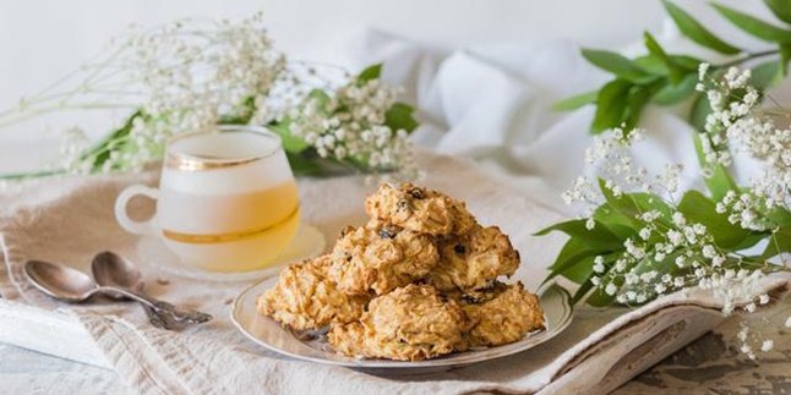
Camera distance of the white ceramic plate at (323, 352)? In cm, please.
around 110.8 centimetres

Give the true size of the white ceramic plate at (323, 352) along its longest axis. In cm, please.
around 16.8 centimetres

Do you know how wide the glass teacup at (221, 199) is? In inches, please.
around 4.4 inches

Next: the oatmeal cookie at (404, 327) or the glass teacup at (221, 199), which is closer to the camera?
the oatmeal cookie

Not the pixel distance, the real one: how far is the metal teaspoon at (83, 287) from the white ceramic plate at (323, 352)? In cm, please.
around 20.1 centimetres

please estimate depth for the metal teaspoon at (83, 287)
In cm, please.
around 124.4 centimetres

